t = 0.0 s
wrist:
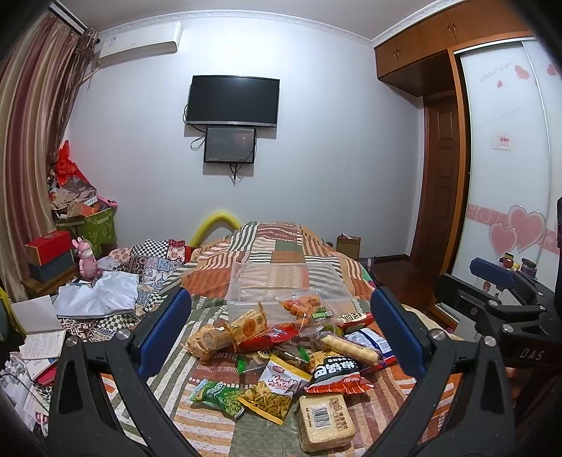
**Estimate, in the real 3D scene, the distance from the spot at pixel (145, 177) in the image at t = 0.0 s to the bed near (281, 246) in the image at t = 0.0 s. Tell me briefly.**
Best guess: 4.6 ft.

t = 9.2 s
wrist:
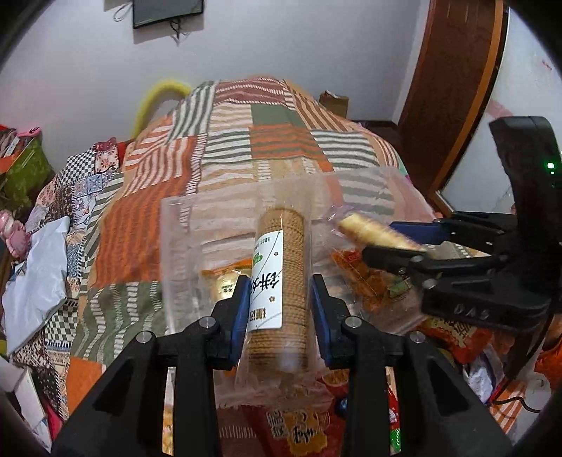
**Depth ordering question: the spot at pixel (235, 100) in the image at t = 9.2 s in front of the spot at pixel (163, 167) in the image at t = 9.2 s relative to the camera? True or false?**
False

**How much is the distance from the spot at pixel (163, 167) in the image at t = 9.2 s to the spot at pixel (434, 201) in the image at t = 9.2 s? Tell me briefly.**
5.0 ft or so.

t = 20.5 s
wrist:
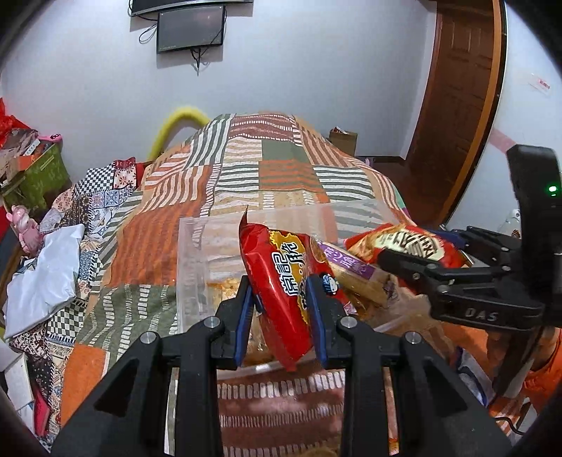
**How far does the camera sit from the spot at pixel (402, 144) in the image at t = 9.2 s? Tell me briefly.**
Roughly 5.9 ft from the viewpoint.

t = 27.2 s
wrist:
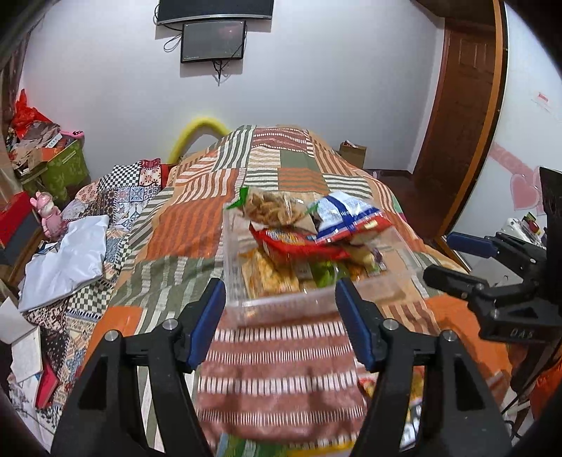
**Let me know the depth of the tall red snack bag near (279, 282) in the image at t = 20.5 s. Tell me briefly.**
0.3 ft.

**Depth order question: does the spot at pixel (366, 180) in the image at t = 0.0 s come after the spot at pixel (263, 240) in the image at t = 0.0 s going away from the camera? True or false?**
True

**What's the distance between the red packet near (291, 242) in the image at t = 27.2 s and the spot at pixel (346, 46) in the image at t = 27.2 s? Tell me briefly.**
Estimated: 5.6 ft.

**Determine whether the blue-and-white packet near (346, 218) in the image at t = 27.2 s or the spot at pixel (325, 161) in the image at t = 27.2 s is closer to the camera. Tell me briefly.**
That's the blue-and-white packet near (346, 218) in the image at t = 27.2 s.

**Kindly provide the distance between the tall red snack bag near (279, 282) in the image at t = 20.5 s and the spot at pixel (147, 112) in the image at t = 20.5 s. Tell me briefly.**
4.8 ft

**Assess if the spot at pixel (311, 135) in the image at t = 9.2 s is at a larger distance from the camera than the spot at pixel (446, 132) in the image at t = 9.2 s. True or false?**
False

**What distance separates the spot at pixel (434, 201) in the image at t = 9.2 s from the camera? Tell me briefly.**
I'd estimate 3.9 ft.

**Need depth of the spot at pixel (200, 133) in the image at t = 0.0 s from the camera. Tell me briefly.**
The spot at pixel (200, 133) in the image at t = 0.0 s sits about 5.0 ft away.

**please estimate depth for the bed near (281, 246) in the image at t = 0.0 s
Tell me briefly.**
Depth: 2.7 ft.

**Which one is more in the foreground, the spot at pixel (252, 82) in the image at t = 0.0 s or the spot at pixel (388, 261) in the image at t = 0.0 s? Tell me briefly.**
The nearer one is the spot at pixel (252, 82) in the image at t = 0.0 s.

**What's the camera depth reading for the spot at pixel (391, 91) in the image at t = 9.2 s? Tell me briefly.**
Its depth is about 5.3 ft.

